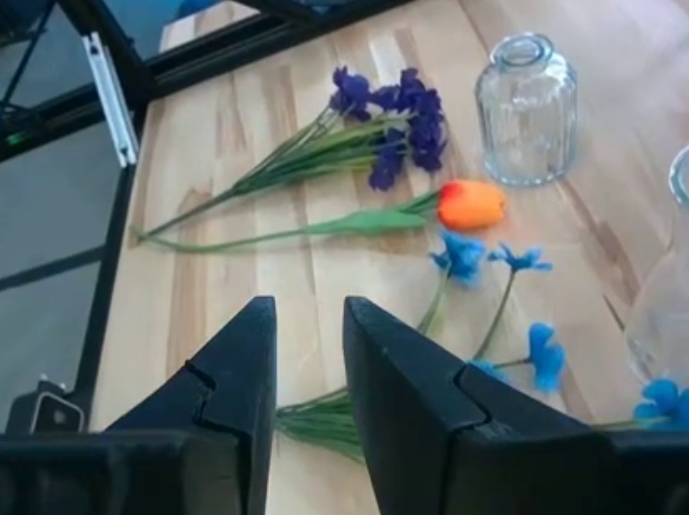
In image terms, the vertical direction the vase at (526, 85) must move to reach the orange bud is down.
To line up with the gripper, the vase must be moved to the left in this image.
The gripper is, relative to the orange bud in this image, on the left.
